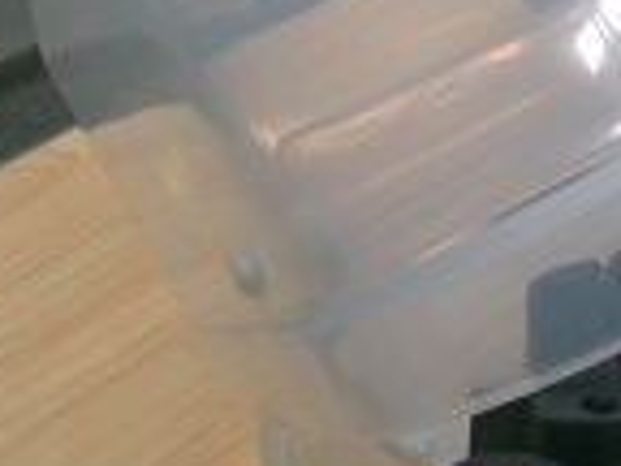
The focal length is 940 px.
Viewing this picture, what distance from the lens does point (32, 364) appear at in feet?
1.239

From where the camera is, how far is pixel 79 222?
1.389 feet

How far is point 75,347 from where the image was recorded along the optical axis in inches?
14.94

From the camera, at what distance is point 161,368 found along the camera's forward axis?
366 mm

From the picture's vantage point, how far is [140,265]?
40.2 cm

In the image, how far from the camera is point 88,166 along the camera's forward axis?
44.5cm

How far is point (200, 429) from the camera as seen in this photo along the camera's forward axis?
13.62 inches

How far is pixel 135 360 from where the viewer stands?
1.216 feet
